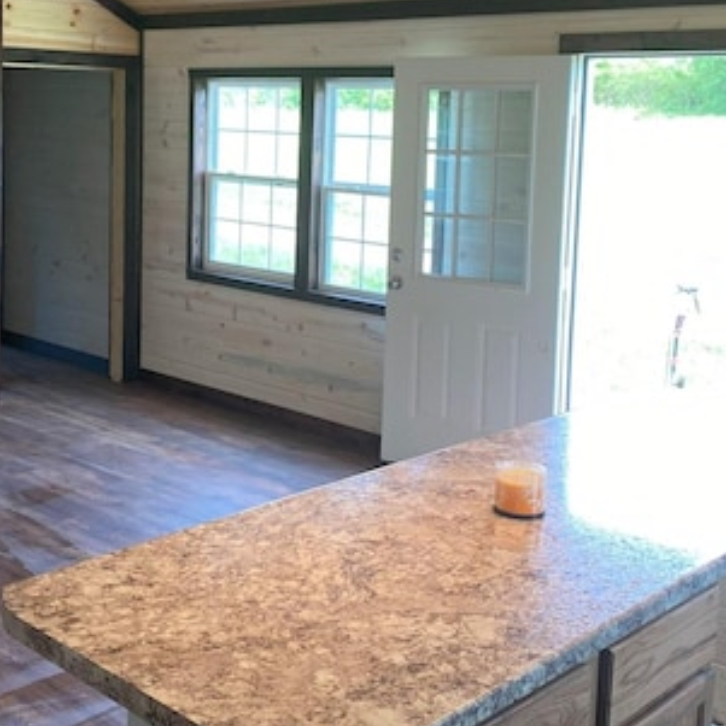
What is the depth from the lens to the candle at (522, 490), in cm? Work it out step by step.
Opposite edges: (519, 462), (519, 519)
Physical span across the line of sight ≈ 11.3 cm
Apparent span = 519 - 462 = 57 px
Focal length ≈ 1100 px
Distance = focal length * physical span / apparent span = 1100 * 11.3 / 57 = 218.1 cm
